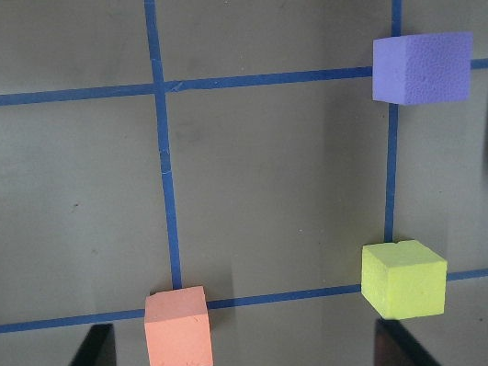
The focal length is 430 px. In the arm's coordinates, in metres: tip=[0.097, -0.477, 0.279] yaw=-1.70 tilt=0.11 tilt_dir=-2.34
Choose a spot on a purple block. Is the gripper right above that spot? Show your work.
Purple block: at (424, 68)
Where the gripper would land: (197, 185)
Offset right in the image ≈ 0.194 m
Offset up in the image ≈ 0.108 m
Image right, in the arm's axes = (cos(yaw), sin(yaw)) = (cos(-1.70), sin(-1.70)) = (-0.129, -0.992)
Image up, in the arm's axes = (-sin(yaw), cos(yaw)) = (0.992, -0.129)
Move = offset right × image right + offset up × image up = 0.194 × (-0.129, -0.992) + 0.108 × (0.992, -0.129) = (0.082, -0.206) m
Target = tip + move = (0.097, -0.477) + (0.082, -0.206) = (0.179, -0.683) m
Length of the move = √(0.082² + (-0.206)²) = 0.222 m
Lined up (within 0.02 m)? 0.222 ≥ 0.02, so no
